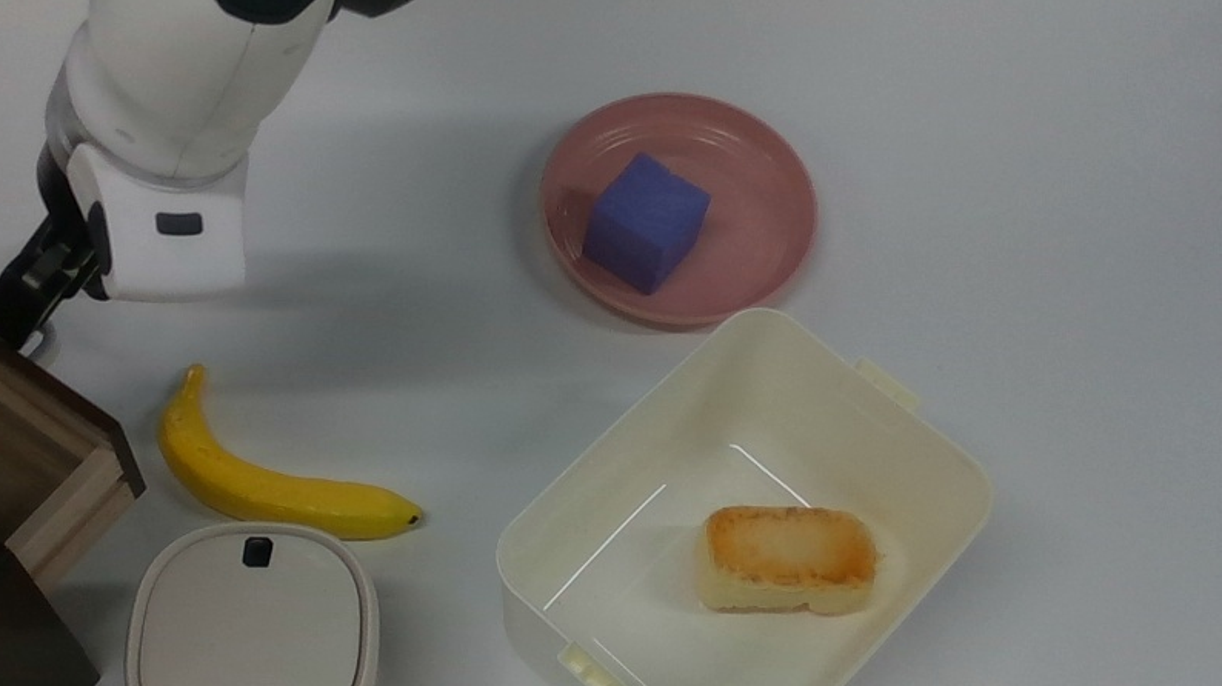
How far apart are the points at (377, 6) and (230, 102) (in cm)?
13.1
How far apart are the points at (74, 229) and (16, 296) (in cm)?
4.8
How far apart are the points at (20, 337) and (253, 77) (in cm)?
25.0
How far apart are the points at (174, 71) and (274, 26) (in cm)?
4.6
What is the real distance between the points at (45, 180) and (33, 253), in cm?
6.9
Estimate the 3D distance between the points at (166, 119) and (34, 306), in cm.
17.3
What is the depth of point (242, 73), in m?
0.534
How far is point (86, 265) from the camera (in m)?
0.726
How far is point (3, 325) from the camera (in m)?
0.724
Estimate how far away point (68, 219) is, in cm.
67.3
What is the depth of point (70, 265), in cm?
70.5
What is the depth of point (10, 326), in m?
0.725
